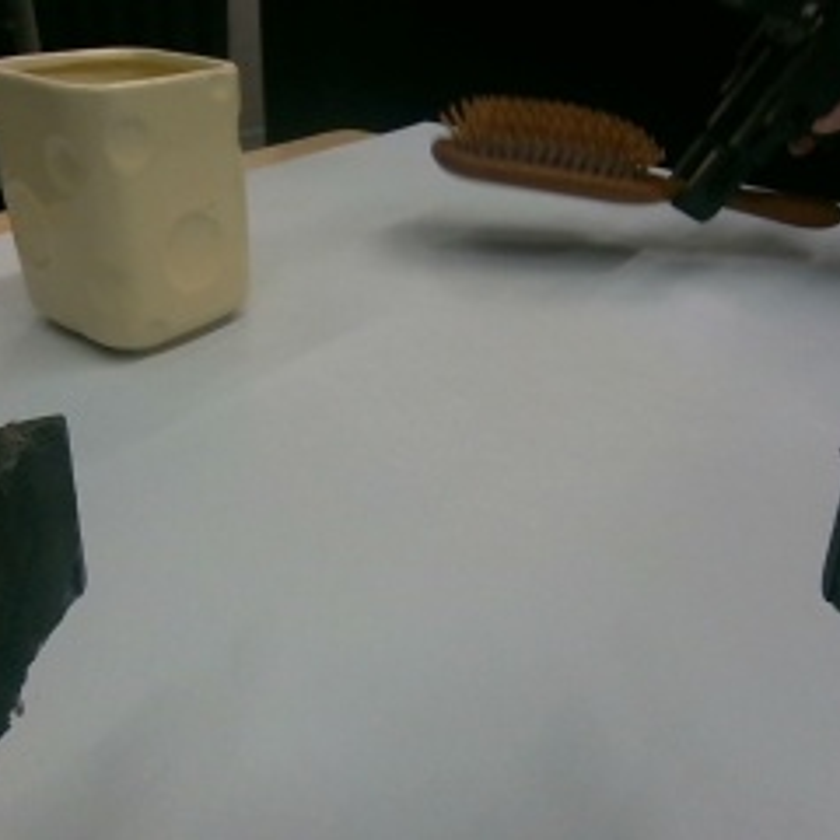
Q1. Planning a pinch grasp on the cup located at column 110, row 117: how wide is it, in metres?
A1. It measures about 0.097 metres.

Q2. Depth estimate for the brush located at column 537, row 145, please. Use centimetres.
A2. Somewhere near 42.5 centimetres.

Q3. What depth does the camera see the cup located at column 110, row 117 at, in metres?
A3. About 0.272 metres from the camera.

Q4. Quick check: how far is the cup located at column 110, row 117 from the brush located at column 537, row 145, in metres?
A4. Best guess: 0.245 metres.

